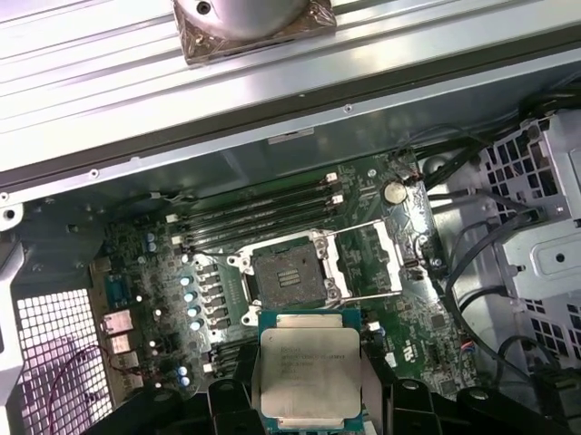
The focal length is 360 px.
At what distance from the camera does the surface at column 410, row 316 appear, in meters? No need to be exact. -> 0.32 meters
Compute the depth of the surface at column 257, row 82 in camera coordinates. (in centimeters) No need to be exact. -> 37 centimeters
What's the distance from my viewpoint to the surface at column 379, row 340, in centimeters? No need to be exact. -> 31 centimeters
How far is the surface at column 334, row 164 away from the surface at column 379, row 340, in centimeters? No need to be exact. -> 16 centimeters
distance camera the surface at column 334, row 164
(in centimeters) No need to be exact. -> 34 centimeters
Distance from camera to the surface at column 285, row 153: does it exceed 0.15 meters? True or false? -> true
